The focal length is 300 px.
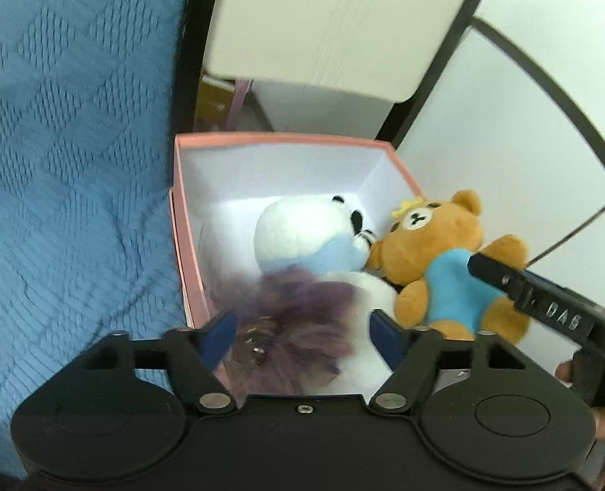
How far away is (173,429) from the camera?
48mm

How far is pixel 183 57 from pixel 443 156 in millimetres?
460

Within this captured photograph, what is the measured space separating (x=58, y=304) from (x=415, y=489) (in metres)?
0.385

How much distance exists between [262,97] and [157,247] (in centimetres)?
81.0

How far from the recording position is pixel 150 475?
0.119 feet

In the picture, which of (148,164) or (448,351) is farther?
(148,164)

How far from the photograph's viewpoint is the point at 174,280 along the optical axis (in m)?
0.347

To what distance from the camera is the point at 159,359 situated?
0.269 ft

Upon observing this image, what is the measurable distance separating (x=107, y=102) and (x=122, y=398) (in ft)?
1.176

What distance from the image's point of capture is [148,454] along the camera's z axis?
41mm

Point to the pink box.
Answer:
[178,246]

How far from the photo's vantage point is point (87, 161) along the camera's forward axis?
0.324 m

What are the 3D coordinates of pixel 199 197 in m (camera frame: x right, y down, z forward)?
(-0.141, -0.066, 0.394)

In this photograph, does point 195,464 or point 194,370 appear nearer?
point 195,464

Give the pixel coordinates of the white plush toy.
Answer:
[302,238]

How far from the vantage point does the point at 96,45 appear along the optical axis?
0.211m

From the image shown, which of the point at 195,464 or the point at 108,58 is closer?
the point at 195,464

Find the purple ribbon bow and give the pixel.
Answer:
[290, 310]

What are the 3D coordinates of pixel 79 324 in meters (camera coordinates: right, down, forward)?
(-0.257, 0.090, 0.270)

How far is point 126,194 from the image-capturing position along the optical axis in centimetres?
37.1
